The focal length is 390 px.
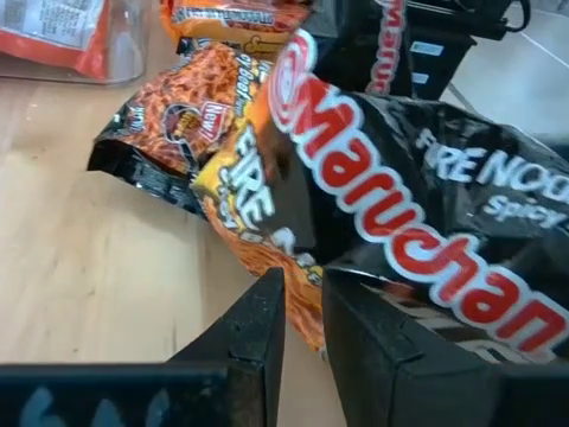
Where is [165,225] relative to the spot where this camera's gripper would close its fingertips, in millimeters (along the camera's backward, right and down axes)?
(-65, -61, -14)

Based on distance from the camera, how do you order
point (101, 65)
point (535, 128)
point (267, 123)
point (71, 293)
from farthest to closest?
point (535, 128)
point (101, 65)
point (71, 293)
point (267, 123)

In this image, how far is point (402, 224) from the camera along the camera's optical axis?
0.085 metres

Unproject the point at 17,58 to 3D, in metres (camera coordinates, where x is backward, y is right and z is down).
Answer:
(-0.234, -0.169, -0.098)

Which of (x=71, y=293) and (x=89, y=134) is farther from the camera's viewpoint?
(x=89, y=134)

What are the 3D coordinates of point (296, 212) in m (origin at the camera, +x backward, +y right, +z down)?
(-0.093, 0.003, 0.000)

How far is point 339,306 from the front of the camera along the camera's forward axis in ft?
0.279

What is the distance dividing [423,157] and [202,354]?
0.206 feet

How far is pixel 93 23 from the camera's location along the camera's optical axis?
228 millimetres

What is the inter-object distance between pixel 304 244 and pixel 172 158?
98 mm

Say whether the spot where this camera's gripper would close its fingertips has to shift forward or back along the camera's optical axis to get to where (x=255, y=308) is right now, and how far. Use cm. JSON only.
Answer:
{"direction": "back", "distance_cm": 3.1}

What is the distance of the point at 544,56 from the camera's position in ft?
11.612

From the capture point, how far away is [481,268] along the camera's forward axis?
0.082 meters

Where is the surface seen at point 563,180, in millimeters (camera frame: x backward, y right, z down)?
(-87, 62, -7)

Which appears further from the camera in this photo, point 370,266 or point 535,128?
point 535,128

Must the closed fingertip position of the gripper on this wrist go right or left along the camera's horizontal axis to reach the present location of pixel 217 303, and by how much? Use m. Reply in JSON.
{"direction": "left", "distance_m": 0.033}

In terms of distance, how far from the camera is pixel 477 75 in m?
2.845

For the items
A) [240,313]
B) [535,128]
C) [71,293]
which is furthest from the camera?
[535,128]

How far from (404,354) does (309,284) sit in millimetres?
41

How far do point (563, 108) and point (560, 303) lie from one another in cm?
340.0

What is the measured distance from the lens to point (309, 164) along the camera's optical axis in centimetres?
8.9

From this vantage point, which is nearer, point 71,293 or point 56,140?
point 71,293

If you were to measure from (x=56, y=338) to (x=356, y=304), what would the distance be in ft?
0.357

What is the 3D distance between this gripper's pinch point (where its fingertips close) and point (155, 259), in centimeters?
8.0

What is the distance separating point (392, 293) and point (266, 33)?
22.9 cm

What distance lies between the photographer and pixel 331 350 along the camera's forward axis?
94mm

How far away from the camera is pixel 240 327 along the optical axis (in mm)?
70
